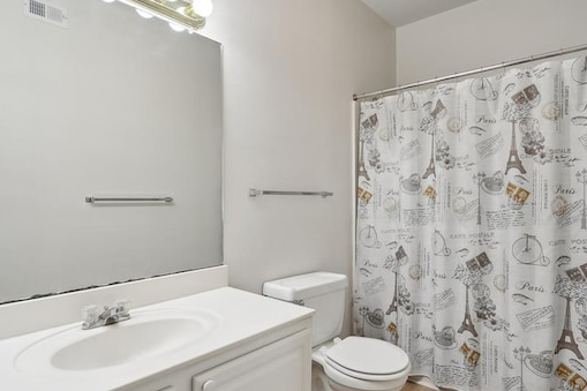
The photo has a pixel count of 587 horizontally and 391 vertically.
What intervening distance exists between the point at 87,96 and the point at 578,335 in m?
2.33

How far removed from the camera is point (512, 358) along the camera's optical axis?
5.80 feet

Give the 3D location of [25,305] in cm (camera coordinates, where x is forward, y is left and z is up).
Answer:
(109, 80, -33)

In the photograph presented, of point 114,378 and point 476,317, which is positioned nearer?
point 114,378

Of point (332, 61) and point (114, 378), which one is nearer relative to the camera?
point (114, 378)

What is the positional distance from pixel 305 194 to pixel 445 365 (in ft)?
4.25

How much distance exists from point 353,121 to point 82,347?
77.8 inches

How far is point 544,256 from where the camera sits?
1.68 metres

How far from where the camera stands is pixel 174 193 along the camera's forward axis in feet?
4.91

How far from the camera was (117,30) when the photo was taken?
1.33m

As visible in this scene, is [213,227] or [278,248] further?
[278,248]

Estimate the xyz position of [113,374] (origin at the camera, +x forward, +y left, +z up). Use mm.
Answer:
(836, 416, -416)

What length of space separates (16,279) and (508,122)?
218cm

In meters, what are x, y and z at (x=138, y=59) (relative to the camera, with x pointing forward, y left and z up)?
(1.39, 0.59, 0.53)

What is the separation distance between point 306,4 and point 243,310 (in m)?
1.78

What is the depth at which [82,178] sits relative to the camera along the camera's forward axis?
1.24 meters

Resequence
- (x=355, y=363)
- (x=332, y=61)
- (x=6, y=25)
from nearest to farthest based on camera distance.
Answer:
1. (x=6, y=25)
2. (x=355, y=363)
3. (x=332, y=61)

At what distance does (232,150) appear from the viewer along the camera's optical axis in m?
1.70

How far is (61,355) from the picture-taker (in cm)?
100

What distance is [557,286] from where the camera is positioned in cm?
165

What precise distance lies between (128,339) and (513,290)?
1.78 meters

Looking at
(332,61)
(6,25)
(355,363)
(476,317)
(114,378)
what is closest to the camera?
(114,378)

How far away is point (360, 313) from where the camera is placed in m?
2.39
